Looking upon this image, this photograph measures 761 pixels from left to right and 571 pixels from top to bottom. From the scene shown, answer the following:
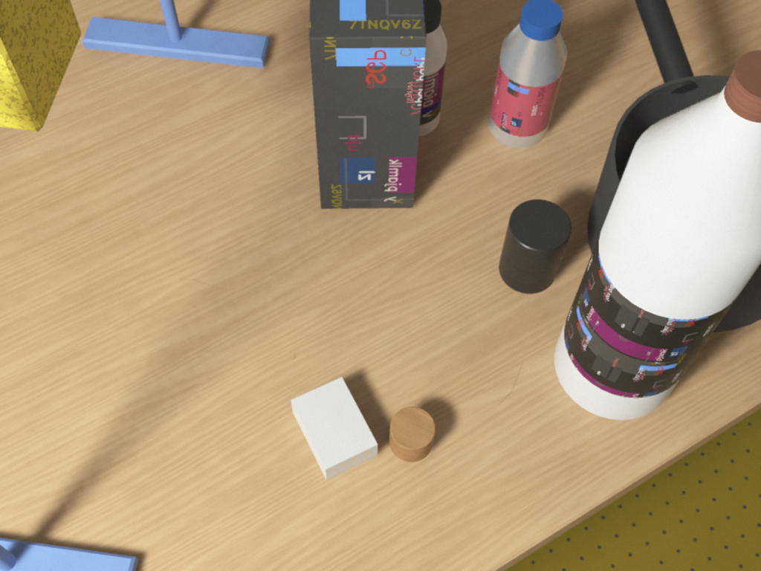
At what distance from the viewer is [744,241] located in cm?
48.3

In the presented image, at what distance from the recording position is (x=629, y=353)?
60.1 centimetres

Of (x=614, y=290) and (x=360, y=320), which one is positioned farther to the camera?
(x=360, y=320)

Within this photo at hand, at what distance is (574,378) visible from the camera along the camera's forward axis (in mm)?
672

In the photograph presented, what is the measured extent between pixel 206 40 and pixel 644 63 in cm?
38.6

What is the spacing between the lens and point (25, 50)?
47.7 cm

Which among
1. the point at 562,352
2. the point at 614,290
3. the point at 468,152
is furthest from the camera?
the point at 468,152

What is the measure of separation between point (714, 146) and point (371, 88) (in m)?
0.258

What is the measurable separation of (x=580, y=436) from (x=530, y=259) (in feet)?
0.425

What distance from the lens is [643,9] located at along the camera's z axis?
0.747 metres

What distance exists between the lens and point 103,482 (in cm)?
65.9

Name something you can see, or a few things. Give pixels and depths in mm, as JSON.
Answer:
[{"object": "block", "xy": [334, 428], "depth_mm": 657}, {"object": "bottle", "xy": [528, 76], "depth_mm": 730}]

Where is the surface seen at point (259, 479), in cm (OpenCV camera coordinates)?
(-8.3, 13.3, 66.2)

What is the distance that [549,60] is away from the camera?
72.3cm

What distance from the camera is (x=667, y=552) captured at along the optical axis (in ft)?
4.638

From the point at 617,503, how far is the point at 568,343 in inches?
34.12

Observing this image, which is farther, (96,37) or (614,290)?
(96,37)

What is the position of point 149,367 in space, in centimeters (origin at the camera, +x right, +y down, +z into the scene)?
(-16.8, 6.0, 70.2)
